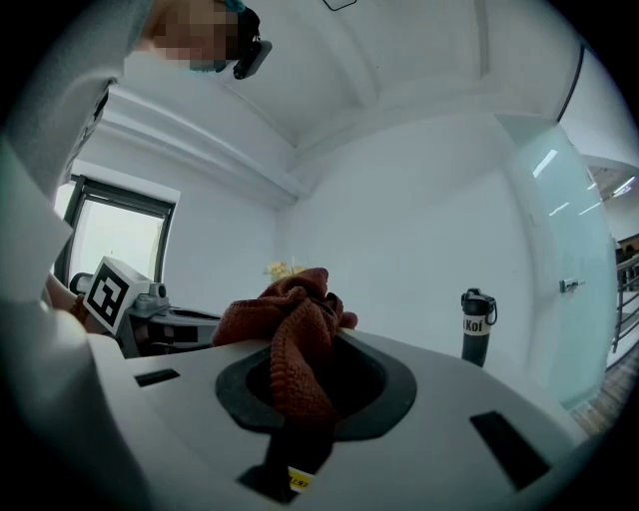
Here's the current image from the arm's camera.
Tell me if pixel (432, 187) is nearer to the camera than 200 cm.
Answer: yes
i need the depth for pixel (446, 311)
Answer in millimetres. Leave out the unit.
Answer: 707
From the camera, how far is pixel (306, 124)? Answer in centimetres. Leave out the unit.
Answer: 184.7
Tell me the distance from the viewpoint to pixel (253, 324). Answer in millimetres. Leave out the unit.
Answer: 86
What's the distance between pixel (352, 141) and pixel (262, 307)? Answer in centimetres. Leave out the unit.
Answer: 179.7
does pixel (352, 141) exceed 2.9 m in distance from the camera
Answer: no
